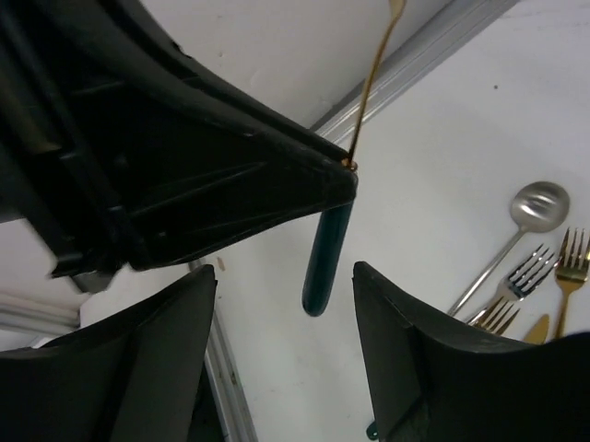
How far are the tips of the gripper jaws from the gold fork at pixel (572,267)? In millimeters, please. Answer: 319 millimeters.
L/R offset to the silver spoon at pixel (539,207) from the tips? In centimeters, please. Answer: Right 24.6 centimeters.
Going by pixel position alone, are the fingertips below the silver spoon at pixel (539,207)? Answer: Yes.
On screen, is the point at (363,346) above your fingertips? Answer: No.
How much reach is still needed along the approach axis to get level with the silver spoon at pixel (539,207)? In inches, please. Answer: 6.2 inches.
